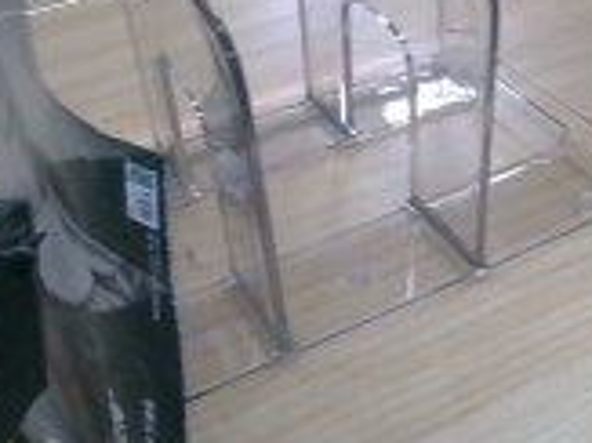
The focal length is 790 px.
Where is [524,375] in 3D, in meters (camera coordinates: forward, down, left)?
(0.261, 0.051, -0.076)

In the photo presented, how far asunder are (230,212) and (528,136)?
0.542 ft

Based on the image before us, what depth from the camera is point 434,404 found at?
25.6cm

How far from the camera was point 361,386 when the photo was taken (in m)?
0.27

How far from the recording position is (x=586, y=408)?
24.9 centimetres

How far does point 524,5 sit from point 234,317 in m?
0.18

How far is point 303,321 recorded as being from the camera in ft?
0.94

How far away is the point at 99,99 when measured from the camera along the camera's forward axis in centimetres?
36.3

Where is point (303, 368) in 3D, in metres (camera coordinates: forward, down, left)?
(0.272, 0.050, -0.003)

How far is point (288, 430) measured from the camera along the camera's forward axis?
0.835 feet

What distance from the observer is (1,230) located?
0.09 metres

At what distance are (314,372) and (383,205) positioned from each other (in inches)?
3.26

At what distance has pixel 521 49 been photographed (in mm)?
350

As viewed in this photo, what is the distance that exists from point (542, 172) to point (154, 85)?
168 millimetres

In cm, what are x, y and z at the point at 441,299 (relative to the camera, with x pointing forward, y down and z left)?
(29.0, 2.8, -5.3)

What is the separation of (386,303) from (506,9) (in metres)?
0.15

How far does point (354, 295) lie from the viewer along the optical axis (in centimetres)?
29.4

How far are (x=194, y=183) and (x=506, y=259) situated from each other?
0.14m
